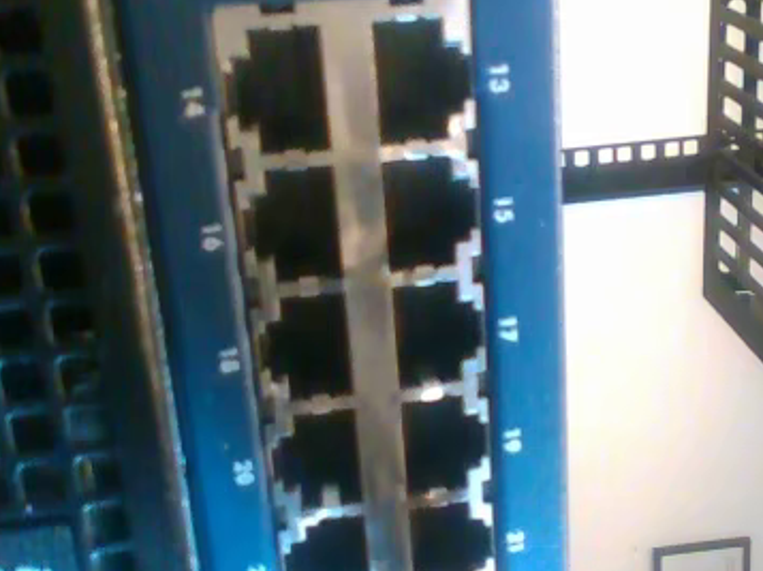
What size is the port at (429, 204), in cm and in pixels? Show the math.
Real size ≈ 1.2 cm
Endpoints: (427, 159), (434, 266)
Size in pixels = sqrt((434 - 427)^2 + (266 - 159)^2) = 107 px
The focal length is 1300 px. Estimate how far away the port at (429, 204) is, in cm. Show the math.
Distance from the camera = focal length * real size / size in pixels = 1300 * 1.2 / 107 = 14.6 cm
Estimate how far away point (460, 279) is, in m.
0.14
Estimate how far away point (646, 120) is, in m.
2.48
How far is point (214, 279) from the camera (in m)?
0.14
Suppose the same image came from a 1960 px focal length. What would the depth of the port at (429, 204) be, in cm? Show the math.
Distance from the camera = focal length * real size / size in pixels = 1960 * 1.2 / 107 = 22.0 cm
